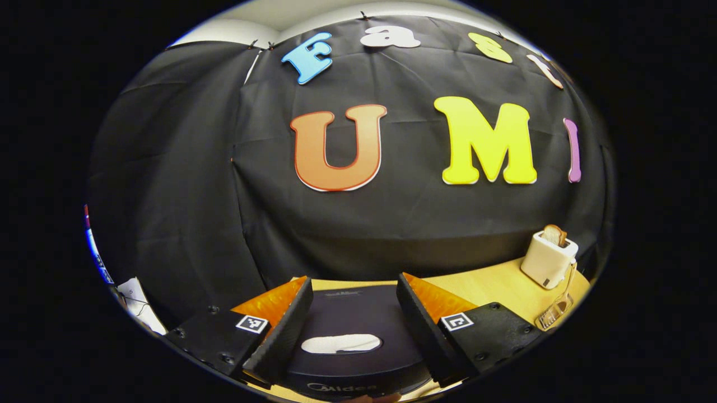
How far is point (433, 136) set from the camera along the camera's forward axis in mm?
411

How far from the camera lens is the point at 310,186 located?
0.507 meters

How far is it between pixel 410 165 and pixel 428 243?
0.834 ft

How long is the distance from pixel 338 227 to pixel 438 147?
1.237 feet

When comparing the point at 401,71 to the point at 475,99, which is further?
the point at 401,71

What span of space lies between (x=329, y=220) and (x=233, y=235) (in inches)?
15.10

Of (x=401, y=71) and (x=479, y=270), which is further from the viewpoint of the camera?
(x=479, y=270)

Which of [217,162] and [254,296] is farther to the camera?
[254,296]

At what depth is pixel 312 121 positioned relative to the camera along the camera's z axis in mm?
485

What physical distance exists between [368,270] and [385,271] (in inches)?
2.11

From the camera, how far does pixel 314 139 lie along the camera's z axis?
0.490 m

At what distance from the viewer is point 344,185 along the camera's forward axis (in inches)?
19.19

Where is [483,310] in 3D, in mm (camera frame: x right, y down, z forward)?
(68, 66, 60)

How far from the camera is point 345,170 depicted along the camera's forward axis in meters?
0.482

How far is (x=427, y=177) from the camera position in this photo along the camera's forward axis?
0.438m

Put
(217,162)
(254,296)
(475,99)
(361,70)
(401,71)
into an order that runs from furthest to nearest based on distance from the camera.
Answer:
(254,296)
(217,162)
(361,70)
(401,71)
(475,99)

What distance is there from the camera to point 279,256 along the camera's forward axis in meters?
0.606

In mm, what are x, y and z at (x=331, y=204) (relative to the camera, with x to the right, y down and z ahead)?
(-73, 2, 503)

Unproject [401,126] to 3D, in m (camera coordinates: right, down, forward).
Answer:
(0.119, -0.236, 0.433)

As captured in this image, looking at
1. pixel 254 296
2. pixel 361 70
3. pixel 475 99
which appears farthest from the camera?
pixel 254 296

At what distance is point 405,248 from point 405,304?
1.299 feet

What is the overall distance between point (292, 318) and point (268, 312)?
1.6cm

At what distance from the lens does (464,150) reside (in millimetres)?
387
